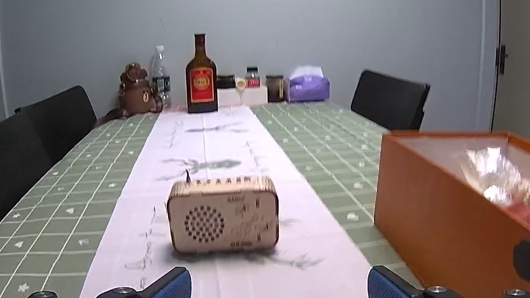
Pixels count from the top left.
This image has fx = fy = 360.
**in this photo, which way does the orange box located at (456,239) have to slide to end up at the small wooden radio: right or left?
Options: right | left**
left

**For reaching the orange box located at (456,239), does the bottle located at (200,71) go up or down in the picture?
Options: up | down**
down

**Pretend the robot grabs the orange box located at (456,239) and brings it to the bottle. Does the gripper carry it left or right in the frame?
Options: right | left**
left

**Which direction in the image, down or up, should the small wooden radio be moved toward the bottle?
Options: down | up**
up

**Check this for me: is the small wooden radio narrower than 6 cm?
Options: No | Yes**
No

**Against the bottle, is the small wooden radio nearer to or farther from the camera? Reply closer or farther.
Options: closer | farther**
closer

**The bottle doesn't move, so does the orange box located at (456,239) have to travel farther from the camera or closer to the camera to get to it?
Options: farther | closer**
farther

